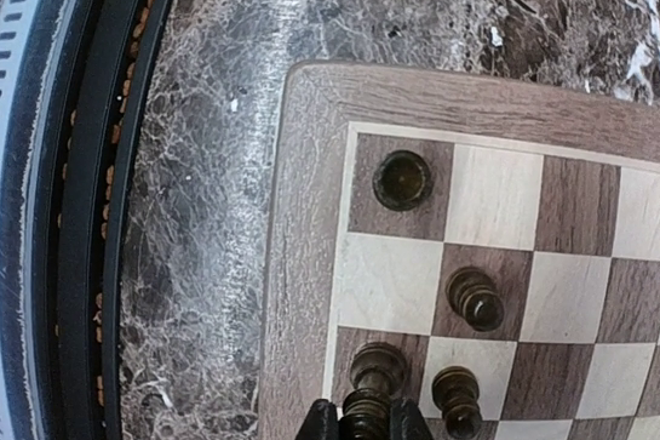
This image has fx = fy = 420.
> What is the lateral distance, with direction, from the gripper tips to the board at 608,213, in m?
0.08 metres to the right, more or less.
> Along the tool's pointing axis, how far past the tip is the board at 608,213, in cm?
Approx. 5 centimetres.
